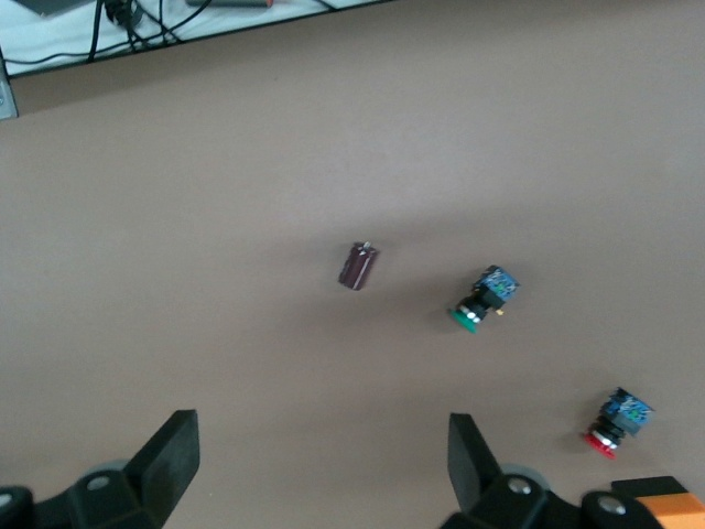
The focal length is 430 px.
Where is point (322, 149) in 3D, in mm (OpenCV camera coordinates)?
(-39, -137, 499)

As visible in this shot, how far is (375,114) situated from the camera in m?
0.49

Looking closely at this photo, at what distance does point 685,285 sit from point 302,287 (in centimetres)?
45.2

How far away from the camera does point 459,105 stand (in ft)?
1.57

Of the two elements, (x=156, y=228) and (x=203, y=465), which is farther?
(x=203, y=465)

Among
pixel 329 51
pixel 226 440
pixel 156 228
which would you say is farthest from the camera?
pixel 226 440

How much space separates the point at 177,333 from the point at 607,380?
1.774 ft

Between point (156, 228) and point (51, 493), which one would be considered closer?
point (156, 228)

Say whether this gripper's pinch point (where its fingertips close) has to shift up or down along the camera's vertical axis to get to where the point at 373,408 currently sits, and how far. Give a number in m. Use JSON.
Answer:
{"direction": "down", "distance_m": 0.122}

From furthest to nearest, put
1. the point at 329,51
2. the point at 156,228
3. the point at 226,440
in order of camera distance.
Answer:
the point at 226,440, the point at 156,228, the point at 329,51

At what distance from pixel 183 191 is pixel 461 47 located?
364 mm

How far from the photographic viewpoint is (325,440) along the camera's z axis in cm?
55.6

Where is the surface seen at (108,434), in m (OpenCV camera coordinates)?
(-0.338, 0.231, 0.578)

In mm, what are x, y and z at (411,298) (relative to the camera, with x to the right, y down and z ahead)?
(68, 39, 518)

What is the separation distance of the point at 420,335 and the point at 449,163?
0.21 meters

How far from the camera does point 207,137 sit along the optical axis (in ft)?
1.66

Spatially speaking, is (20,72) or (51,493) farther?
(51,493)

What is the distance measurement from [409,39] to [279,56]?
0.488 feet

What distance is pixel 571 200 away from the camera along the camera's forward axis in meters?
0.49

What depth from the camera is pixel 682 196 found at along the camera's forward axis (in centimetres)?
47.8

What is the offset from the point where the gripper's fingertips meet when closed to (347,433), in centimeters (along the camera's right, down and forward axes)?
(0.1, 15.8, 38.8)

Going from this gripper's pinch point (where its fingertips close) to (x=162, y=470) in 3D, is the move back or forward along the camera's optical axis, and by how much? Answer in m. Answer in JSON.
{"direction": "back", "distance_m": 0.043}

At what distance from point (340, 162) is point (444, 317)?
0.734ft

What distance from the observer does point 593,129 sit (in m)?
0.47

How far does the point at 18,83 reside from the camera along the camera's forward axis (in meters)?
0.51

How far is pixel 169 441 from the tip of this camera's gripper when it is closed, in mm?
59

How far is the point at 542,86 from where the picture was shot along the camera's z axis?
0.47m
